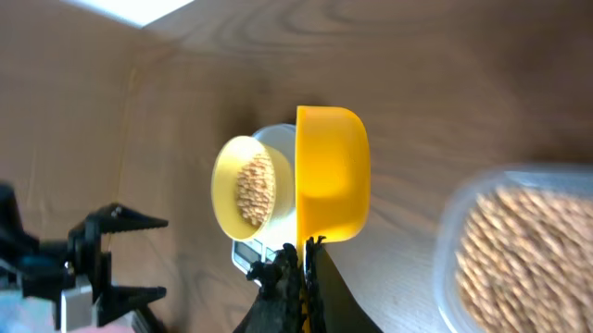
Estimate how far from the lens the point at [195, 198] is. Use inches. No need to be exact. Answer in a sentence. The range from the camera to the point at [195, 198] is 23 inches.
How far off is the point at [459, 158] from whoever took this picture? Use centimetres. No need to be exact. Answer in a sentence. From where the picture was taken, the point at [459, 158] is about 26 centimetres away.
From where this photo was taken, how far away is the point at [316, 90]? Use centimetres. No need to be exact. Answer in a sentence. Looking through the camera, the point at [316, 90] is about 38 centimetres away.
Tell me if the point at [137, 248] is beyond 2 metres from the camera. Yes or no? No
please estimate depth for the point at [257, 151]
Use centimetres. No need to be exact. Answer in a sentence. The point at [257, 151] is at a depth of 35 centimetres.
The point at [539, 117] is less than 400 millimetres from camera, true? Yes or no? Yes
